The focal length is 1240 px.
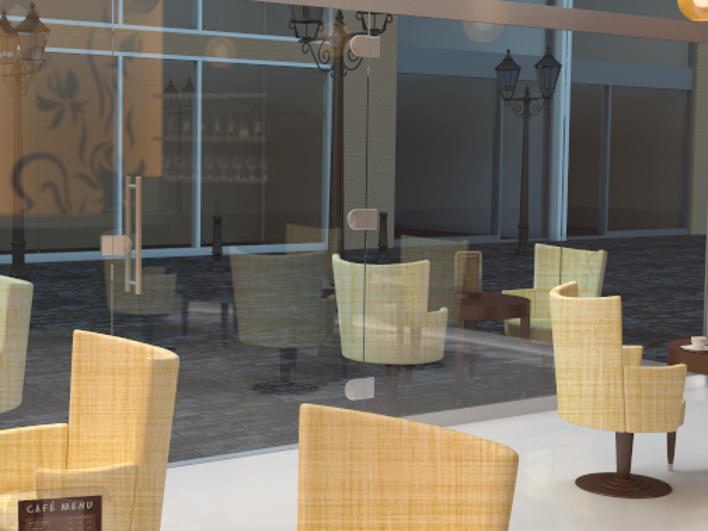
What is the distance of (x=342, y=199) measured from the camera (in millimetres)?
7150

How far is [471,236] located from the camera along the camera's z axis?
7784 millimetres

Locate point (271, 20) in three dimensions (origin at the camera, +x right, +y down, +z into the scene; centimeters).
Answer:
(-45, -134, 675)

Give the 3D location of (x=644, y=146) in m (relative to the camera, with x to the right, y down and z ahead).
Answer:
(2.00, -0.83, 8.70)

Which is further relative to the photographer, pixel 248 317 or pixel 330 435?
pixel 248 317

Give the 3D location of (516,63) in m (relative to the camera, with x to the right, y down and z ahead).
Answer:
(1.02, -1.28, 7.90)

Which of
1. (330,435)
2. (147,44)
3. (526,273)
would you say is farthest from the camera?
(526,273)

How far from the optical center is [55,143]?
19.8 ft

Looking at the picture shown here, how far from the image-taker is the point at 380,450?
3.27m

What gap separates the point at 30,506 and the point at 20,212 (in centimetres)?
375

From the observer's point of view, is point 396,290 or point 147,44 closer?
point 147,44

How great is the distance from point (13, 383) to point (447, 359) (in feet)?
9.31

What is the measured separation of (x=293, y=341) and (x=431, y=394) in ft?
3.64

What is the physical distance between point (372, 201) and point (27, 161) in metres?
2.15

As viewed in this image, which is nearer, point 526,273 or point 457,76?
point 457,76

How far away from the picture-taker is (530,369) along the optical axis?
820 cm

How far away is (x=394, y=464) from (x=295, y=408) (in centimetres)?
384

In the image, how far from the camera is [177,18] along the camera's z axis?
6.39 m

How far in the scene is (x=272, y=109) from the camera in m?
6.80

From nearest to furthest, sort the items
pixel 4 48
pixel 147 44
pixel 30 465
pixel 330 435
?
pixel 330 435, pixel 30 465, pixel 4 48, pixel 147 44

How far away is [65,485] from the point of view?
3867mm

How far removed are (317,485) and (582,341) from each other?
10.3 ft

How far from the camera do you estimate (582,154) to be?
834 cm
